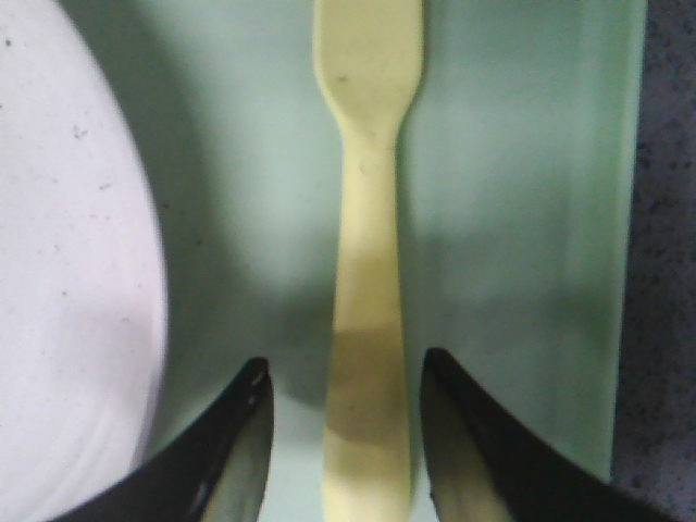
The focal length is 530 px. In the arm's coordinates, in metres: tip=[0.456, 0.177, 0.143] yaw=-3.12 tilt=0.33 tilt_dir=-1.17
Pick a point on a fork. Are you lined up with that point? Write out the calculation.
Fork: pixel (368, 272)
Where the gripper would land: (363, 379)
Gap right in the picture ≈ 0.002 m
Gap up in the picture ≈ 0.026 m
Picture right, in the arm's axes = (cos(yaw), sin(yaw)) = (cos(-3.12), sin(-3.12)) = (-1.000, -0.022)
Picture up, in the arm's axes = (-sin(yaw), cos(yaw)) = (0.022, -1.000)
Move = gap right × picture right + gap up × picture up = 0.002 × (-1.000, -0.022) + 0.026 × (0.022, -1.000) = (-0.001, -0.026) m
Goal = tip + move = (0.456, 0.177) + (-0.001, -0.026) = (0.455, 0.151) m
Length of the move = √((-0.001)² + (-0.026)²) = 0.026 m
Lined up (within 0.02 m)? 0.026 ≥ 0.02, so no
